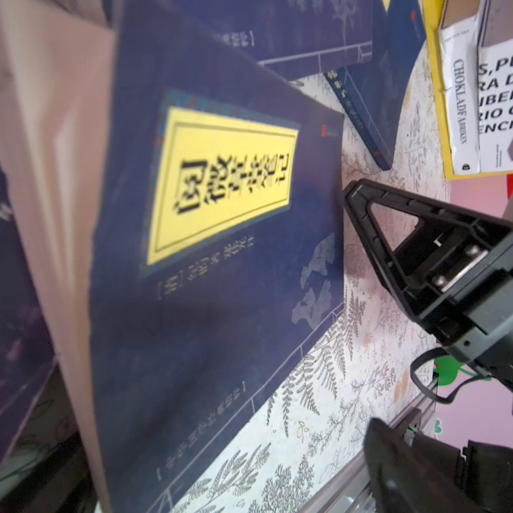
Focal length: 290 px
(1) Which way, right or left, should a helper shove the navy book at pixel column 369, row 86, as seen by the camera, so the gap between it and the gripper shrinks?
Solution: left
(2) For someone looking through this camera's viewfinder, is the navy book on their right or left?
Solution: right
